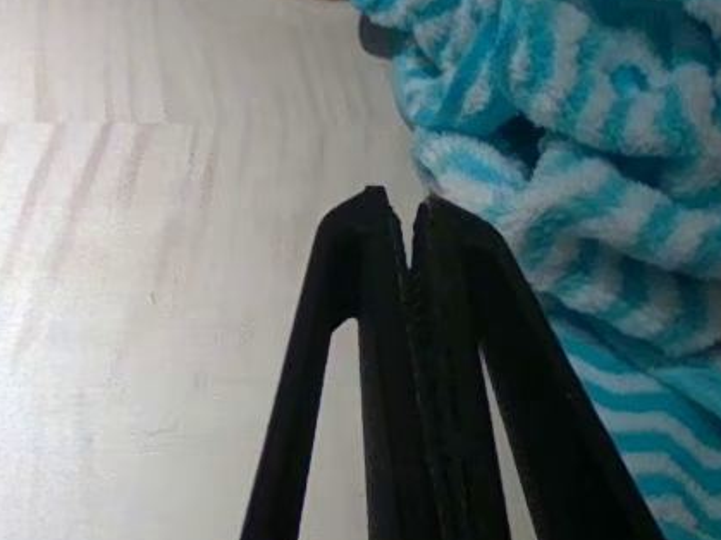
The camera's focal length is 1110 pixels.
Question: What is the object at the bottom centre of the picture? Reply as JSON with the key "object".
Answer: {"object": "black gripper"}

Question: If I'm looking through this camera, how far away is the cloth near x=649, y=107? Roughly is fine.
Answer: The camera is 13 inches from the cloth near x=649, y=107.

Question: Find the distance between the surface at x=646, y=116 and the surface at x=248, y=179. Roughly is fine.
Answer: Straight line: 7 inches.

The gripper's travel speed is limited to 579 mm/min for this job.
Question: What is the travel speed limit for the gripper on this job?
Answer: The travel speed limit is 579 mm/min.

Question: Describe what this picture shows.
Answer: A black two-fingered gripper points over a pale, wood-grained surface, with a rumpled turquoise-and-white striped cloth on the right.

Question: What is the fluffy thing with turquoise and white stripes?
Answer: It is a rumpled, soft cloth, possibly a towel or blanket.

